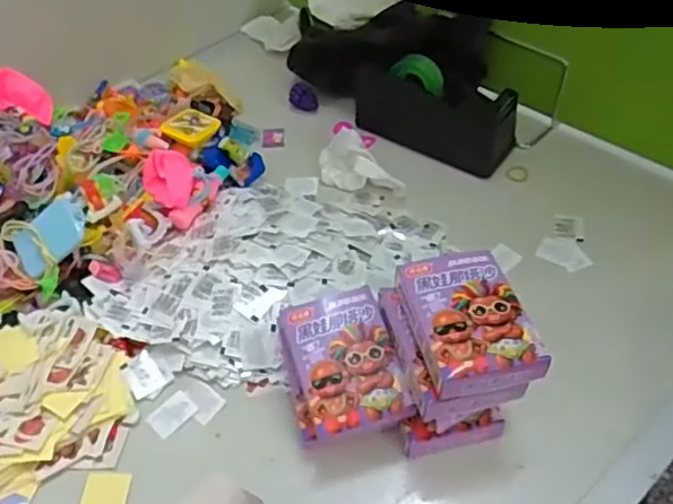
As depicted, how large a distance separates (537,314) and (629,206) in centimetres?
14.3

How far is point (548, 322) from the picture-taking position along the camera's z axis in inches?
19.96

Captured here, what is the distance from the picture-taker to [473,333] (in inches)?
15.34

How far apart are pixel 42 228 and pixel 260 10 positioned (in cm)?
43.5

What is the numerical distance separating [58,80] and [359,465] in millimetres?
592

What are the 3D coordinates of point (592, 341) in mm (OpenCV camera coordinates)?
(190, 67, 492)

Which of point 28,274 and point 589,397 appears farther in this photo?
point 28,274

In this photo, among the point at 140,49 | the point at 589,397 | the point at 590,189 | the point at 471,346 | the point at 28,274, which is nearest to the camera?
the point at 471,346

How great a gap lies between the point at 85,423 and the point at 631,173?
1.664ft

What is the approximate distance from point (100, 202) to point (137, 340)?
0.129m

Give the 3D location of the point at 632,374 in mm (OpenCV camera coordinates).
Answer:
(211, 88, 472)

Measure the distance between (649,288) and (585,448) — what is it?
149 millimetres

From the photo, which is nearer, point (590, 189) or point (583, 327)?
point (583, 327)

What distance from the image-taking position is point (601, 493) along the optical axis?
16.52 inches

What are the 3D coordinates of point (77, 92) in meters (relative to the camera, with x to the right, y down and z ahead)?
(-0.317, -0.196, 0.778)

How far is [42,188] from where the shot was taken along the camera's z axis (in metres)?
0.576

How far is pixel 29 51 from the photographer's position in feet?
2.418

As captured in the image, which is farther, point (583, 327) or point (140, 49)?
point (140, 49)

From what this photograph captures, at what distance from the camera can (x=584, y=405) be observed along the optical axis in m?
0.462

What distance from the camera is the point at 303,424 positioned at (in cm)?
42.8

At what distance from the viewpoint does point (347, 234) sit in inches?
21.39

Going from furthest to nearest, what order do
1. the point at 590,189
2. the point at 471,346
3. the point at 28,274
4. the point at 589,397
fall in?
the point at 590,189 → the point at 28,274 → the point at 589,397 → the point at 471,346

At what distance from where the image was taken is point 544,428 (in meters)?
0.454
